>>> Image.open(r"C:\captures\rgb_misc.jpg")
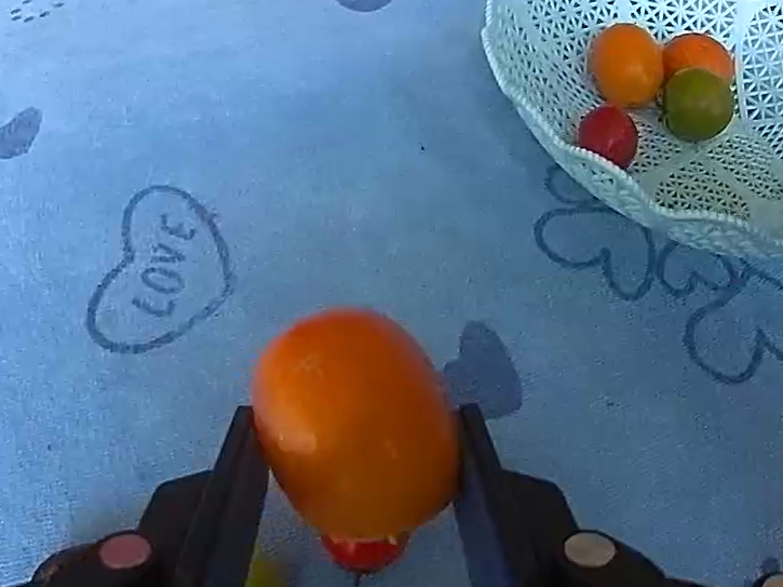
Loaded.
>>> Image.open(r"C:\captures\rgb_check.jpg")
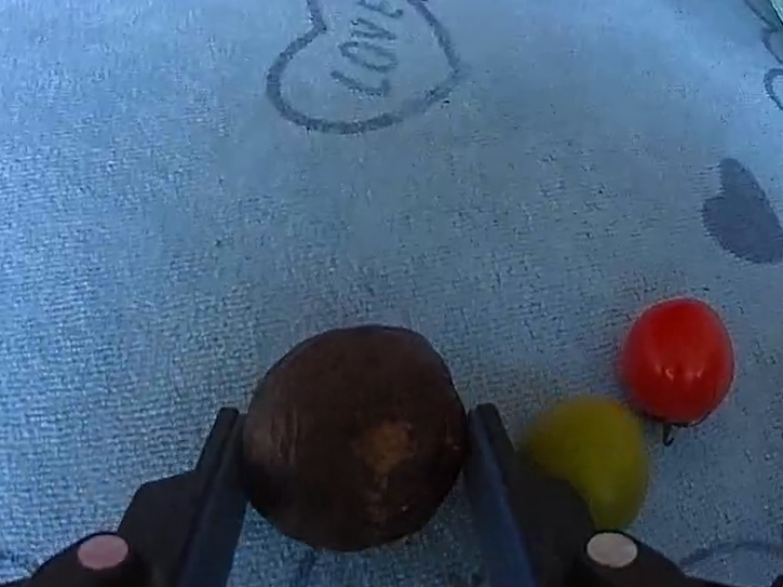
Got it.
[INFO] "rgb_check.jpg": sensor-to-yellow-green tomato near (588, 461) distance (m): 0.111
